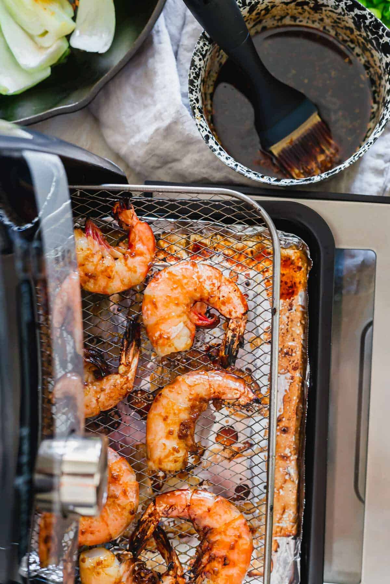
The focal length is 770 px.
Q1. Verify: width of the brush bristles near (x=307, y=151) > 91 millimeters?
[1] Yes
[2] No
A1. [2]

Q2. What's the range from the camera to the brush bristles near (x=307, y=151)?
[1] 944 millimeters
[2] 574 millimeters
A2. [2]

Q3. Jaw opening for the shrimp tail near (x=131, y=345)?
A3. 13 millimeters

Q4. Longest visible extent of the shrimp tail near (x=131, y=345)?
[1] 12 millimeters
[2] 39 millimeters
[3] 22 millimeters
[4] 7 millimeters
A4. [2]

